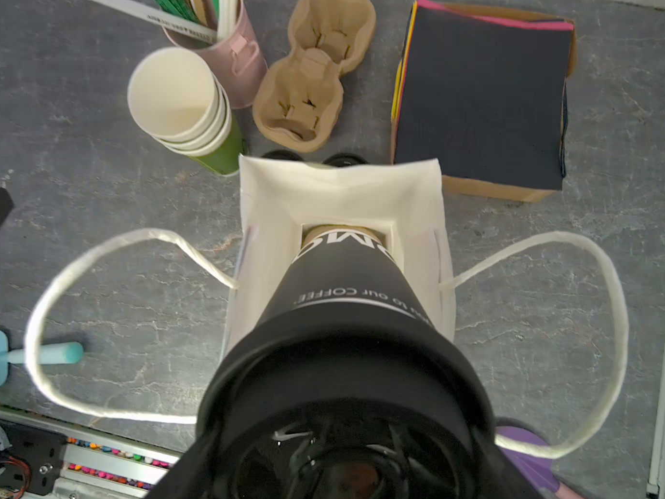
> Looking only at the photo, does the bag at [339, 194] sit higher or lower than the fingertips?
higher
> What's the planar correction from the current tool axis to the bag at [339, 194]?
right: 0.1 cm, then up: 3.4 cm
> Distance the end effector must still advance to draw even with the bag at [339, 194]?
~13.0 cm
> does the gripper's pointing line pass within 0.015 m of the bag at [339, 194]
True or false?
false
